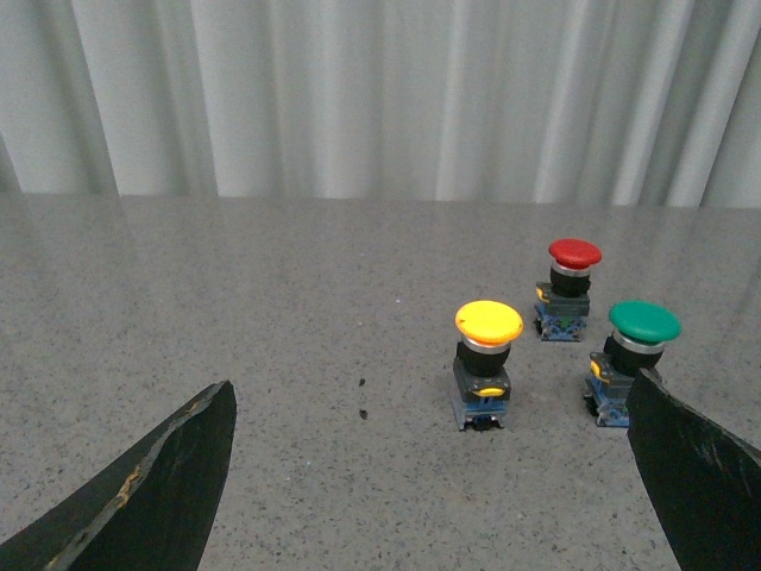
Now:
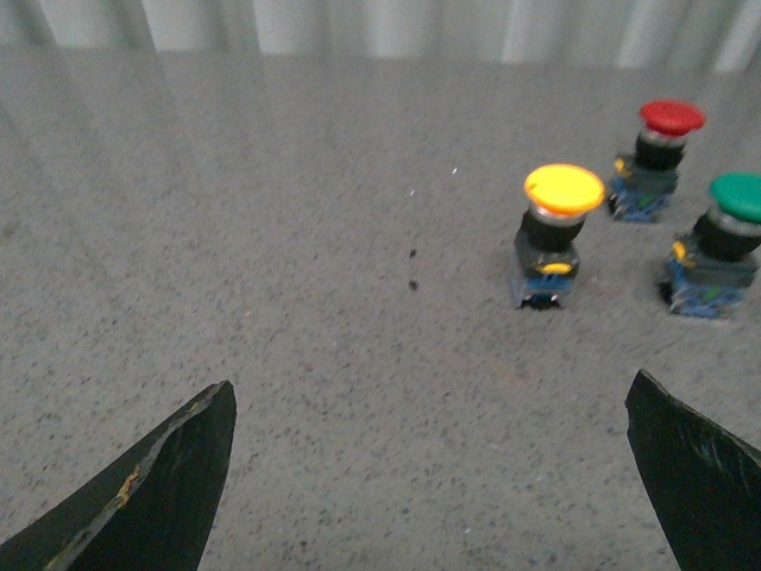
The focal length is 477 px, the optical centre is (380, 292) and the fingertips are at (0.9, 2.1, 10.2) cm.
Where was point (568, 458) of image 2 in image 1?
out of view
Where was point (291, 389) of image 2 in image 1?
[245, 530]
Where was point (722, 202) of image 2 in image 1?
[620, 328]
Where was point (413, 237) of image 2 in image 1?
[361, 366]
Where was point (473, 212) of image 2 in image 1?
[417, 339]
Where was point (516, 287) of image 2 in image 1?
[458, 410]
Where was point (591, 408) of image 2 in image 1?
[535, 526]
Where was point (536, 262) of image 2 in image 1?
[472, 387]
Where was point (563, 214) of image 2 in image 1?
[490, 344]
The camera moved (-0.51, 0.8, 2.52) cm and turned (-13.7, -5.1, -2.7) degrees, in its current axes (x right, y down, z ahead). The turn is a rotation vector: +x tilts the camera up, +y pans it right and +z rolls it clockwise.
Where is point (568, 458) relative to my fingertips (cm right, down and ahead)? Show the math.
Same point in image 1: out of view, so can't triangulate
Depth ≈ 20.8 cm
Right of the camera = (x - centre x) · depth / focal length = (568 - 380) · 20.8 / 477 = 8.2 cm
Down from the camera = (y - centre y) · depth / focal length = (458 - 292) · 20.8 / 477 = 7.2 cm
From the fingertips = (right, down, depth) - fingertips = (8.2, 7.2, 20.8) - (0.9, 2.1, 10.2) = (7.3, 5.1, 10.6) cm
Between the fingers? no
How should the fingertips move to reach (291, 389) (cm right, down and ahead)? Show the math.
Same point in image 1: (245, 530)
Lens distortion: small
With the camera's turn undone = (245, 530) rotated by (13.7, 5.1, 2.7) degrees = (291, 392)
Shift in y = 392 - 389 = 3 px, too small to triangulate
Depth ≈ 23.7 cm
Right of the camera = (x - centre x) · depth / focal length = (291 - 380) · 23.7 / 477 = -4.4 cm
Down from the camera = (y - centre y) · depth / focal length = (389 - 292) · 23.7 / 477 = 4.8 cm
From the fingertips = (right, down, depth) - fingertips = (-4.4, 4.8, 23.7) - (0.9, 2.1, 10.2) = (-5.3, 2.7, 13.5) cm
Between the fingers? no
